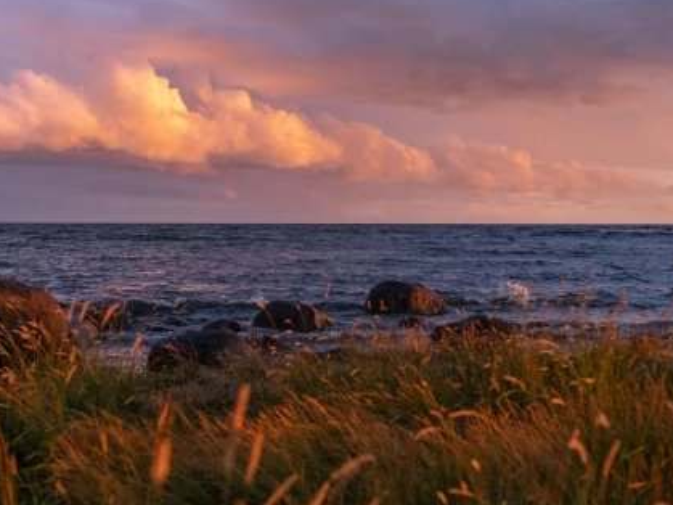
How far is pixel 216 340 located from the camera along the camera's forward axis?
12200mm

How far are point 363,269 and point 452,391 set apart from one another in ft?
106

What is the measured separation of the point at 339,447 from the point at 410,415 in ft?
4.91

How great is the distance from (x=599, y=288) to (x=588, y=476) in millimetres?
28016

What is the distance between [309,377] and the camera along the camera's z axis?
7.48 meters

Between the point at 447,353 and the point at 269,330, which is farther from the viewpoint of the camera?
the point at 269,330

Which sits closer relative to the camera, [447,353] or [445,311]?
[447,353]

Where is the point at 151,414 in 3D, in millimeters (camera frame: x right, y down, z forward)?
(-1568, 1367, 6393)

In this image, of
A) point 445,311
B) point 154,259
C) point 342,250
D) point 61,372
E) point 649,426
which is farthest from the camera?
point 342,250

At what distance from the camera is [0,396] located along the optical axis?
597 cm

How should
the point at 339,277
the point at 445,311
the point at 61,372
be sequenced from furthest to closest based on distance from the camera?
the point at 339,277
the point at 445,311
the point at 61,372

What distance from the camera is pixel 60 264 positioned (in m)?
40.3

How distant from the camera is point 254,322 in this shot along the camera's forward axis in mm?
19834

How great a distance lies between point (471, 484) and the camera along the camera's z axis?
3951 millimetres

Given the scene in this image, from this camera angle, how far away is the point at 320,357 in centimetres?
986

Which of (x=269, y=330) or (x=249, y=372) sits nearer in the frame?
(x=249, y=372)

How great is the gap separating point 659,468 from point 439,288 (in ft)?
86.6

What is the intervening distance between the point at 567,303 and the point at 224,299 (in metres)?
10.5

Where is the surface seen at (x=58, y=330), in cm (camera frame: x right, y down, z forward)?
(-374, 105, 1004)

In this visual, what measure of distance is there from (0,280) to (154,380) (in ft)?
18.9

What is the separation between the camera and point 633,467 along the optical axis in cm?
380

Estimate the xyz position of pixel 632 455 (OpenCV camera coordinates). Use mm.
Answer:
(1565, 1081, 4199)

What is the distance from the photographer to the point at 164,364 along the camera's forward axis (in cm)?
1080
